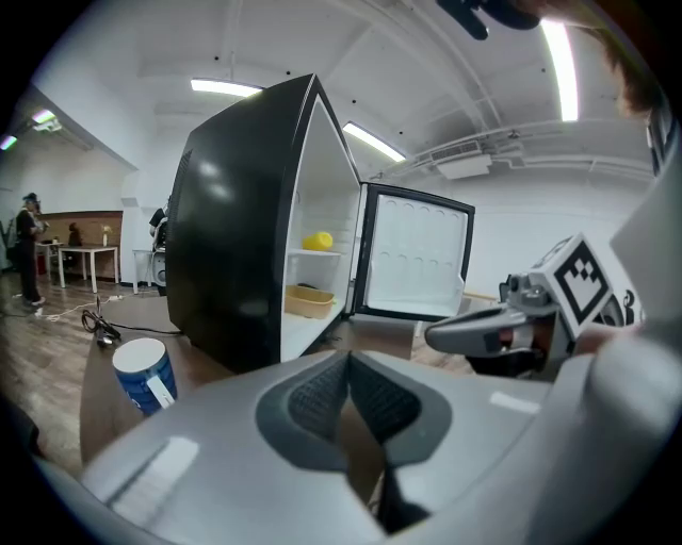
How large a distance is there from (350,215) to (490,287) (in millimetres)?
3265

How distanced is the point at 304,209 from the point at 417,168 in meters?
3.85

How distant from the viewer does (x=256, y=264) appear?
178 millimetres

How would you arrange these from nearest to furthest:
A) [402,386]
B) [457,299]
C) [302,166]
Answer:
[402,386], [302,166], [457,299]

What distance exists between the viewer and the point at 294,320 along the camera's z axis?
375 millimetres

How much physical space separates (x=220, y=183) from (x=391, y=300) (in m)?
0.56

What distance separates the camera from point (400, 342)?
1.488 ft

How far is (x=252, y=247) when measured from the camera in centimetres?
17.7

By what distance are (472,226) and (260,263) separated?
0.69 m

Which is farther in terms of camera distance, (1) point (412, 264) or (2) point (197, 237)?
(1) point (412, 264)

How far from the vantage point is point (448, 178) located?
289.4cm

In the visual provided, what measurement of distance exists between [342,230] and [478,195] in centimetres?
371.1

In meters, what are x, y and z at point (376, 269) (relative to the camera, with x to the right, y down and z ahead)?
(0.115, -0.007, 0.550)

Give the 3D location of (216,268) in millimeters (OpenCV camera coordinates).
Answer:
(-186, -4, 200)

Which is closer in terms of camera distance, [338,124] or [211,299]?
[211,299]

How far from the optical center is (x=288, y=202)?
174 mm

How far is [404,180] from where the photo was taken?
165.12 inches

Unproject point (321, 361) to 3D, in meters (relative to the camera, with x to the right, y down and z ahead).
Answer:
(-0.014, 0.055, 0.091)

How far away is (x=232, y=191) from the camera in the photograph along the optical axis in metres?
0.18

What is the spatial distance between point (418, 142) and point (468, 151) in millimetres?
1152

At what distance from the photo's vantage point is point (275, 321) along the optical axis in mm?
192

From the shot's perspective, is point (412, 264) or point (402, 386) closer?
point (402, 386)

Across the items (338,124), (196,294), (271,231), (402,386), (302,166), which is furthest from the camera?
(302,166)
